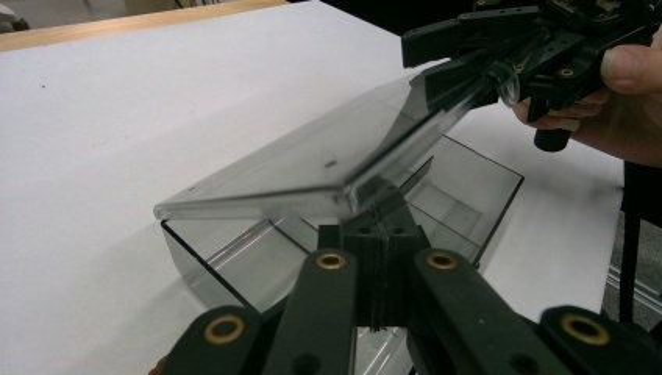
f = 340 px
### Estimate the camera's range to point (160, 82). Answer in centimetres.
~31.8 centimetres.

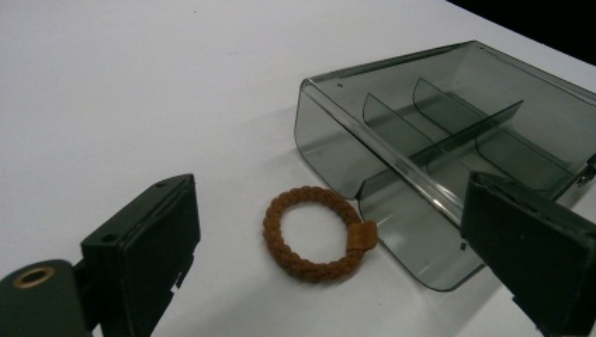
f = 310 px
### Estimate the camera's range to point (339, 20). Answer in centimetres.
~37.8 centimetres.

